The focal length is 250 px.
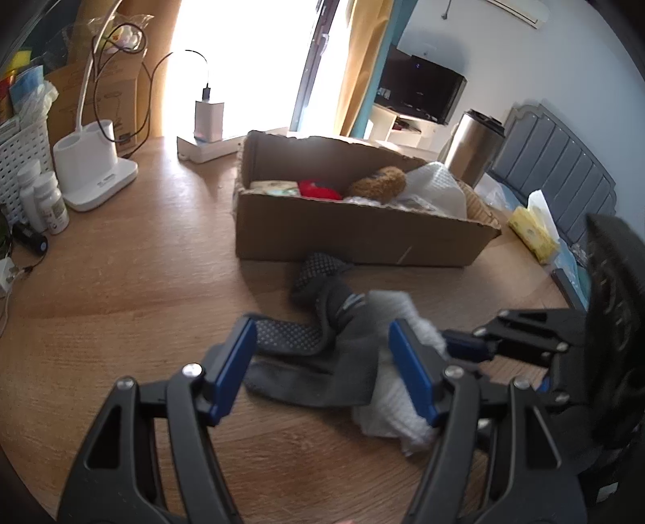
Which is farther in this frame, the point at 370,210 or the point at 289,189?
the point at 289,189

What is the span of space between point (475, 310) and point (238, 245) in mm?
235

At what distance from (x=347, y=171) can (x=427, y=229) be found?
0.128 m

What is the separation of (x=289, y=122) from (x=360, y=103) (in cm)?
41.7

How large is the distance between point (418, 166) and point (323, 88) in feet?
3.537

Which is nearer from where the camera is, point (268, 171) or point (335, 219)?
point (335, 219)

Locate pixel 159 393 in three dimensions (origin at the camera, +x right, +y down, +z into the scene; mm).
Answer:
(-56, 46, 63)

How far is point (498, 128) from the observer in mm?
288

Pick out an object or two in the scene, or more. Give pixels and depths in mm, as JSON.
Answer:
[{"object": "grey socks", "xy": [323, 355], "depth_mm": 150}]

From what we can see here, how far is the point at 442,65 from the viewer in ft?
4.346

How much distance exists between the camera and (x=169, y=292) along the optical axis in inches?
6.14

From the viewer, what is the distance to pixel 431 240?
7.95 inches

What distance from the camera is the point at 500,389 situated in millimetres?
64

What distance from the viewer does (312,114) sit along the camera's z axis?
113.2 cm

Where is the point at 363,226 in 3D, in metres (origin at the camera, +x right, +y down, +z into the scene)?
(0.031, -0.025, 0.175)

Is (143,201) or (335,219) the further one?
(143,201)

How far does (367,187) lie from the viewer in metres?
0.240

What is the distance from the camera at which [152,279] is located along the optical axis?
158mm
